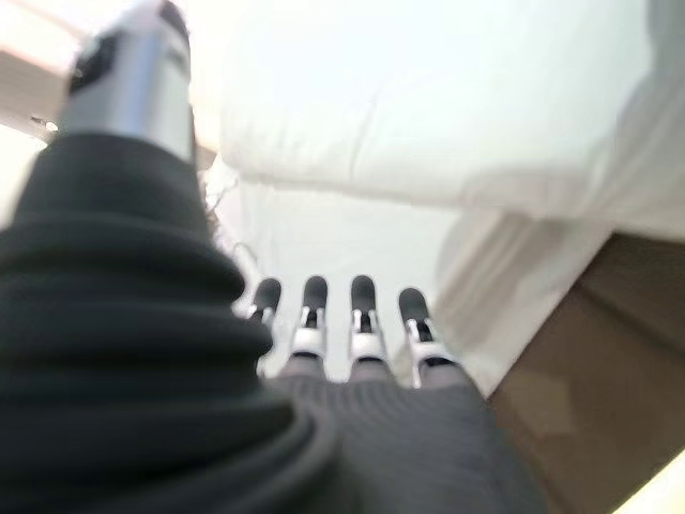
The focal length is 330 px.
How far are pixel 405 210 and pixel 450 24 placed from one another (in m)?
0.23

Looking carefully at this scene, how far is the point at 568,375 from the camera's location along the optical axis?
413mm

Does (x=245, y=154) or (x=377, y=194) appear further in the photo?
(x=245, y=154)

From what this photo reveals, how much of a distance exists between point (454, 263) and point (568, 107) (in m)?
0.19

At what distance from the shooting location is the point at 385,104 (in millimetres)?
454

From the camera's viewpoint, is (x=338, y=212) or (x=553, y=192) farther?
(x=338, y=212)

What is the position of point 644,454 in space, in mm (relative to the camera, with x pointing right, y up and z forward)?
(334, -225, 350)

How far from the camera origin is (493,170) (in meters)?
0.34

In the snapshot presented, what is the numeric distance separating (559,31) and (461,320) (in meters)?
0.32

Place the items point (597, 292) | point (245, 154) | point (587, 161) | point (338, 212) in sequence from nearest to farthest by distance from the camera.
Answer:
point (587, 161) < point (597, 292) < point (338, 212) < point (245, 154)

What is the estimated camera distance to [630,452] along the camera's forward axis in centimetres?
35.7

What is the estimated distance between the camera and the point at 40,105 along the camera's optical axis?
87.73 inches

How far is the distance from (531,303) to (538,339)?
4.9 cm

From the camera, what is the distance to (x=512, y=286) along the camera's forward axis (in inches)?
17.25

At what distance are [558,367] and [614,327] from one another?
3.08 inches

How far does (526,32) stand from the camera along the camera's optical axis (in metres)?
0.34

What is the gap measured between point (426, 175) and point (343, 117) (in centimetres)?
19.0

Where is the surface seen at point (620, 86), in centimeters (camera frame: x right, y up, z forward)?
(24.3, 12.1, 27.9)

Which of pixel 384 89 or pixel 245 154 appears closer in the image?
pixel 384 89

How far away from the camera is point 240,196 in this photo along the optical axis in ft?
3.62

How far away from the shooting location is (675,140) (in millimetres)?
263

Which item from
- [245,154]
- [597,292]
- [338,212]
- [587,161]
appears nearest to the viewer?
[587,161]

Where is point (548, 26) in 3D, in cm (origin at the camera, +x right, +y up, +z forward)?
(21.4, 19.6, 32.2)
